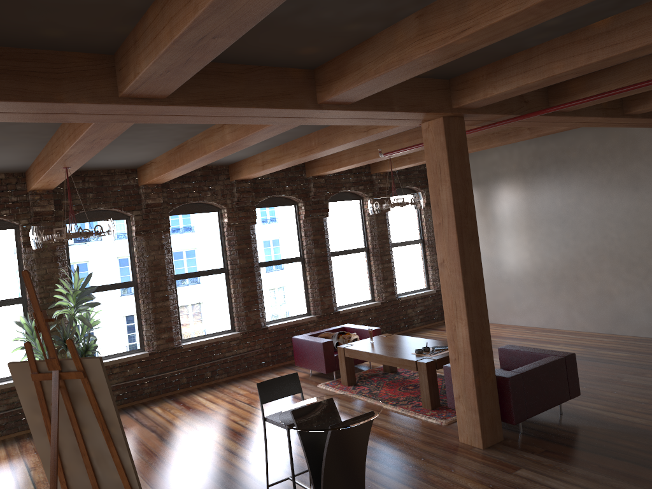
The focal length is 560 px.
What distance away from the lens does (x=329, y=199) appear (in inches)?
411

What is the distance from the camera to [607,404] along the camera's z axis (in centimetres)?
592

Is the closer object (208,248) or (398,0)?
(398,0)

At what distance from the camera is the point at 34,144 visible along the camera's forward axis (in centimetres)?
580

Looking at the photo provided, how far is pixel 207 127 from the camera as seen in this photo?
5984mm

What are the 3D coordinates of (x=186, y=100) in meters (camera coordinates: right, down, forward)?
(-0.92, -0.78, 3.71)

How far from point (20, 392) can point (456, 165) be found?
392 centimetres

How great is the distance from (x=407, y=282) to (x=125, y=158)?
6.20 metres

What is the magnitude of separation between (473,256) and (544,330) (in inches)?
210

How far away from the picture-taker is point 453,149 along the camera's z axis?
5.25m

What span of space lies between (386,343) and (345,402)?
3626 millimetres

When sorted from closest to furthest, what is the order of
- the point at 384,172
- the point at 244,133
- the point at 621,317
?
the point at 244,133, the point at 621,317, the point at 384,172

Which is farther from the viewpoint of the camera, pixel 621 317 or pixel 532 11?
pixel 621 317

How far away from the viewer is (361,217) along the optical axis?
428 inches

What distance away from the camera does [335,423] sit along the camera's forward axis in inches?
143

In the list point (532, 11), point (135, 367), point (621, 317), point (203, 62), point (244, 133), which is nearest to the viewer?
point (532, 11)

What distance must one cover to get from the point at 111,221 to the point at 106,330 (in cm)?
288

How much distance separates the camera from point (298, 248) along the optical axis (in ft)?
32.9

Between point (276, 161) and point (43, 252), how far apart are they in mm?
3360

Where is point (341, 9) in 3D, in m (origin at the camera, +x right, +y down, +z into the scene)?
(0.09, -1.18, 3.17)

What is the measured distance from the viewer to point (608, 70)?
17.7ft

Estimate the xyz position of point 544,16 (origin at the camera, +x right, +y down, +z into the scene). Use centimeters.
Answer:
(112, -104, 290)

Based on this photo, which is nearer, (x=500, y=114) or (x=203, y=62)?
(x=203, y=62)
